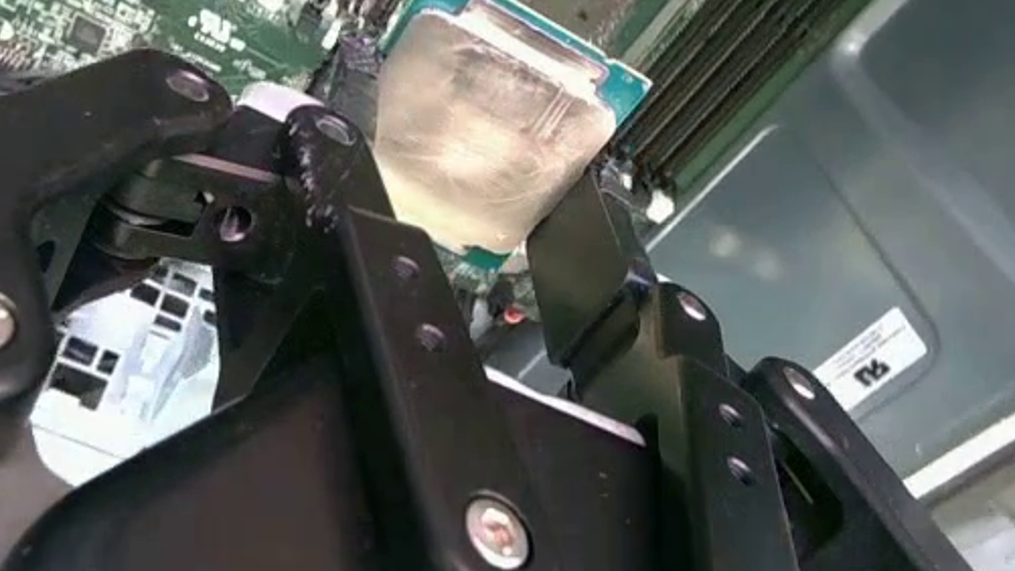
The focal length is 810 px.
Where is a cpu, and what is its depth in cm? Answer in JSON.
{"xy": [487, 112], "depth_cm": 14.2}
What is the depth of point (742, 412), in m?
0.095
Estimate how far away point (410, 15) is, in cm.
13.6
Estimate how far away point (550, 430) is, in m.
0.086
